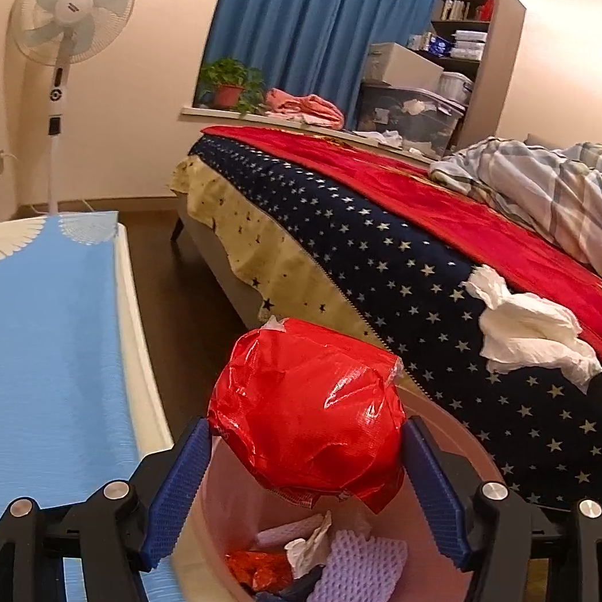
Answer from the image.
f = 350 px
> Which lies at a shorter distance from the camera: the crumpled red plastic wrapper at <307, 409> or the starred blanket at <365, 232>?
crumpled red plastic wrapper
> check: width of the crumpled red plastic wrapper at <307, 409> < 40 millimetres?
no
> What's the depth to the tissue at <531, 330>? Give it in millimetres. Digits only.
143
